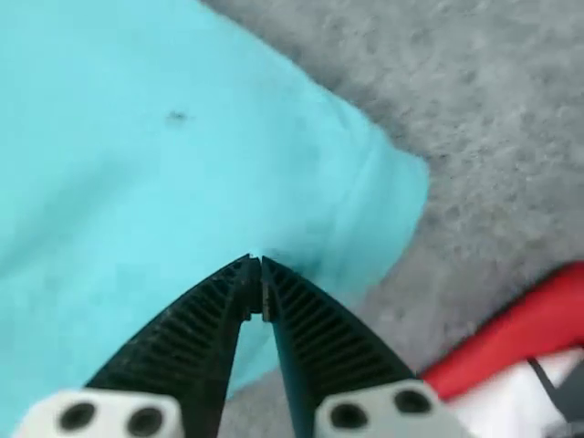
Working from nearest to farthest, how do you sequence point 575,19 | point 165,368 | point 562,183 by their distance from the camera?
1. point 165,368
2. point 575,19
3. point 562,183

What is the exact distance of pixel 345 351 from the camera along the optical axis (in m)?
0.092

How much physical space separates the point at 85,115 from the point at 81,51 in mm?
19

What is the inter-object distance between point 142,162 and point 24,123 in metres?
0.038

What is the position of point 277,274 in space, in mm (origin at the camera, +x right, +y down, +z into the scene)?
(-3, 19, 125)

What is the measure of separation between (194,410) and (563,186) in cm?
13.9

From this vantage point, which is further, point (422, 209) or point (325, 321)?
point (422, 209)

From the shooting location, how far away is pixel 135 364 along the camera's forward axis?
8.8 cm

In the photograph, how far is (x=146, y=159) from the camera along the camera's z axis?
0.135m

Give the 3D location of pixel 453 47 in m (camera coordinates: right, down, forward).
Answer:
(0.050, -0.050, 0.126)

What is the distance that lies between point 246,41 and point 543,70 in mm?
92

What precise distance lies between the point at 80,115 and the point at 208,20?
49 mm

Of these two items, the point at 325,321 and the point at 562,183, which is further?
the point at 562,183

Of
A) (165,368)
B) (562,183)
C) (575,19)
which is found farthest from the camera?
(562,183)

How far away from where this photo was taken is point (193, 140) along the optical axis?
132 mm

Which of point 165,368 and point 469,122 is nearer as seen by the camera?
point 165,368

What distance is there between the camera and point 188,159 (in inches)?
5.30

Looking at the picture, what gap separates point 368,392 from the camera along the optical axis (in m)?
0.078

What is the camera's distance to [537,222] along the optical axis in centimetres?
15.0

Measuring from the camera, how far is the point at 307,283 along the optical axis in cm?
11.9

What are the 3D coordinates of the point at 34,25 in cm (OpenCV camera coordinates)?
(-7.3, -5.5, 12.0)

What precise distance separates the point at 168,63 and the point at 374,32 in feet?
0.203

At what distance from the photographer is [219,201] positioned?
140 mm
